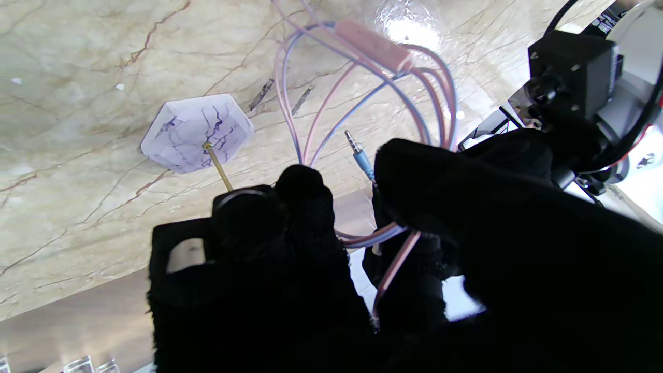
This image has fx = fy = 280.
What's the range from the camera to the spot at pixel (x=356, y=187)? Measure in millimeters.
Roughly 725mm.

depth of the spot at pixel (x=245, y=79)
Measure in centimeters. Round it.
Approximately 25cm.

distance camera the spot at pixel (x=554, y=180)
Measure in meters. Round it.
Roughly 0.19m.

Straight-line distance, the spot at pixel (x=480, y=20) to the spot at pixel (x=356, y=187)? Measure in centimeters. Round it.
I'd say 43cm.

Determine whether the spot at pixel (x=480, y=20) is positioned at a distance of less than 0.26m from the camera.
no

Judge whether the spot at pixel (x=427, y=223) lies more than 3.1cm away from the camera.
yes

